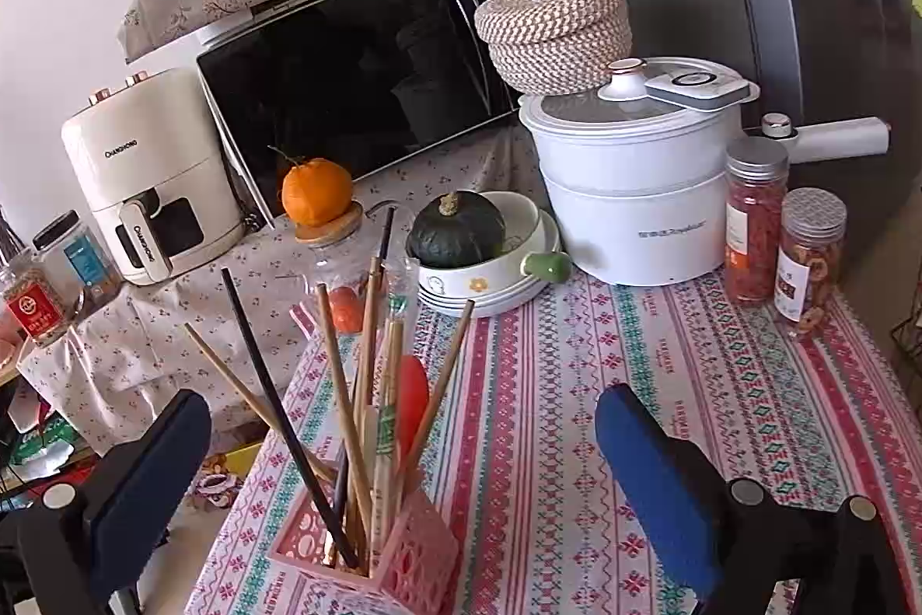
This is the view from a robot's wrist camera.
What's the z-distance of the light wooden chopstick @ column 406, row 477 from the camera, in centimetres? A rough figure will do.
About 24 centimetres
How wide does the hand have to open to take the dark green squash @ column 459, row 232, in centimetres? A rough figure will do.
About 10 centimetres
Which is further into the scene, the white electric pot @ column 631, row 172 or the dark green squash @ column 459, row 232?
The dark green squash
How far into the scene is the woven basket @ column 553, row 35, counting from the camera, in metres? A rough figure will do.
About 0.40 metres
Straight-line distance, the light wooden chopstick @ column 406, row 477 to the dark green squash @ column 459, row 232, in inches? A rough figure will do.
About 11 inches
